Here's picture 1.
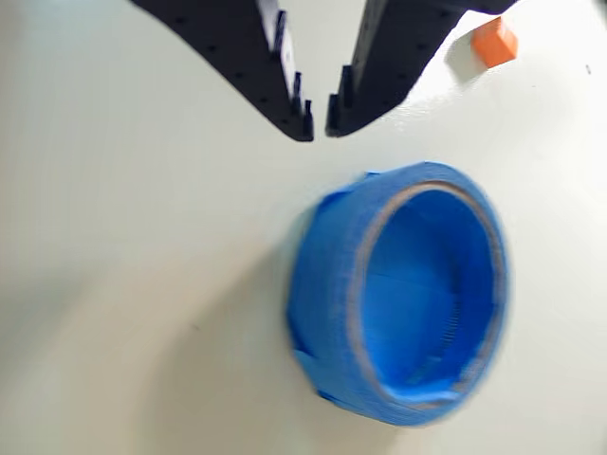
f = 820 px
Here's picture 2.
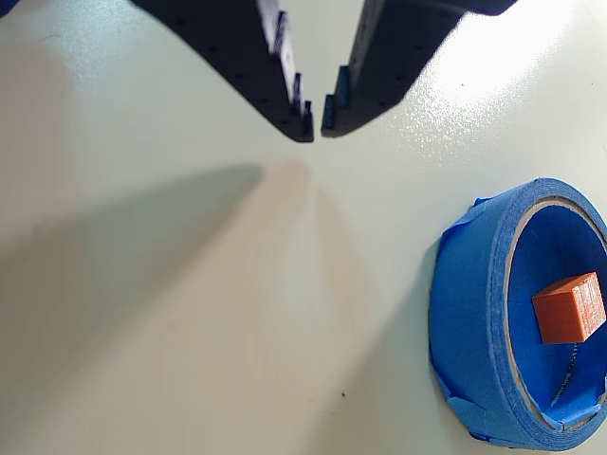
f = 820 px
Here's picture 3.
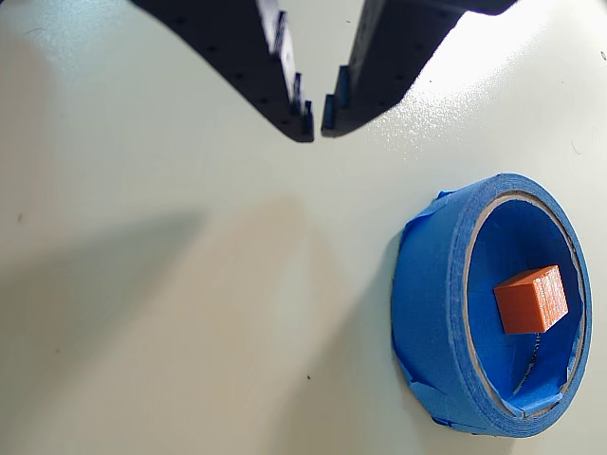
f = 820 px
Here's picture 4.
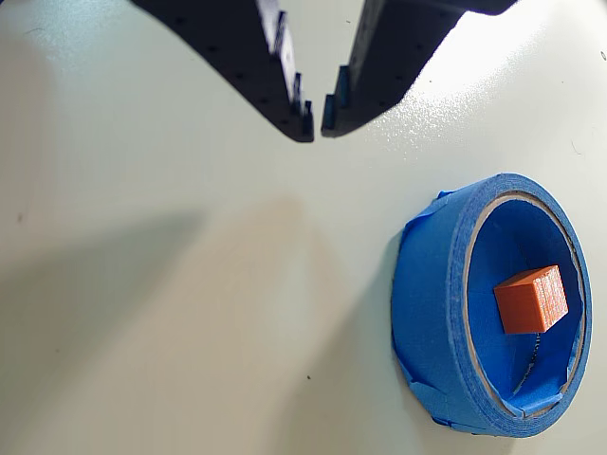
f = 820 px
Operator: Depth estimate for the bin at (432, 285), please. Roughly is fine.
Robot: 161 millimeters.
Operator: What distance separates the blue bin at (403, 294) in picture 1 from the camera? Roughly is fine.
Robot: 186 millimeters.
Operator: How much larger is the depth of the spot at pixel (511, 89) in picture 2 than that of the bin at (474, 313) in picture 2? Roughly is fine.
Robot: 32 millimeters.
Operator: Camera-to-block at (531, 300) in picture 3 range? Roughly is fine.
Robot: 179 millimeters.
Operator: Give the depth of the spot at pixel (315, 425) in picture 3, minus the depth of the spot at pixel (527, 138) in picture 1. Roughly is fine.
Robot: -56 millimeters.
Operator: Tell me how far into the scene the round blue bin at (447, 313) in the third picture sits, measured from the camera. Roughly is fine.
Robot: 158 millimeters.
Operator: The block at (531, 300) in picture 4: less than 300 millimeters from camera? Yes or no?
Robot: Yes.
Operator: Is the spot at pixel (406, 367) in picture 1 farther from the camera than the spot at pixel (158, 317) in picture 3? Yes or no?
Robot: Yes.
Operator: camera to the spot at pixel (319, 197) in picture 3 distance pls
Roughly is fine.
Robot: 158 millimeters.
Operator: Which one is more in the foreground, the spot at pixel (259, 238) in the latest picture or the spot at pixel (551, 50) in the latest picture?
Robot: The spot at pixel (259, 238) in the latest picture.
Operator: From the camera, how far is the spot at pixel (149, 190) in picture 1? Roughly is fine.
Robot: 152 millimeters.
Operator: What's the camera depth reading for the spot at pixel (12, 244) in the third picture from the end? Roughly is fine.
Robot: 104 millimeters.
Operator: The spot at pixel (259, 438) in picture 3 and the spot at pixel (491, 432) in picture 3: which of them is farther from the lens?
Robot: The spot at pixel (491, 432) in picture 3.
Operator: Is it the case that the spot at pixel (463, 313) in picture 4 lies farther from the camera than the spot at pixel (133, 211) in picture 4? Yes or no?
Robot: Yes.
